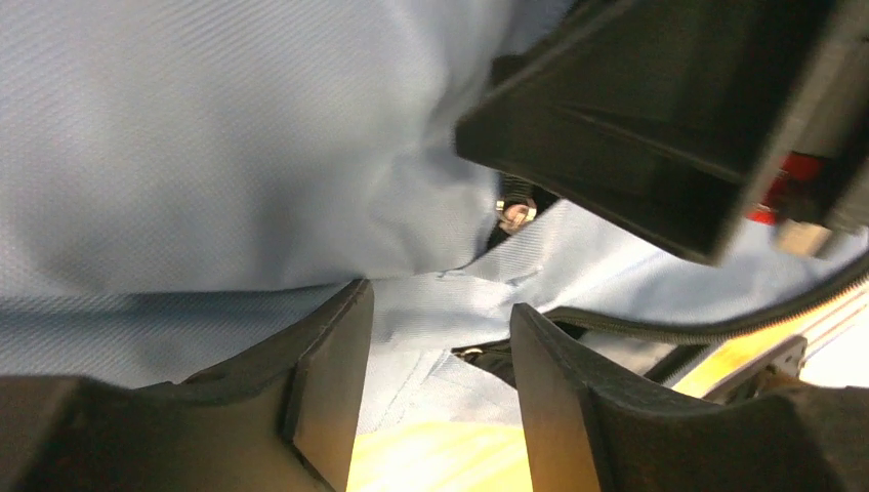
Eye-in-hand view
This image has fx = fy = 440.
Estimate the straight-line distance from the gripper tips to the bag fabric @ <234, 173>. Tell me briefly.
I'd put it at 75 millimeters.

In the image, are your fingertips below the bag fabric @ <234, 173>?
Yes.

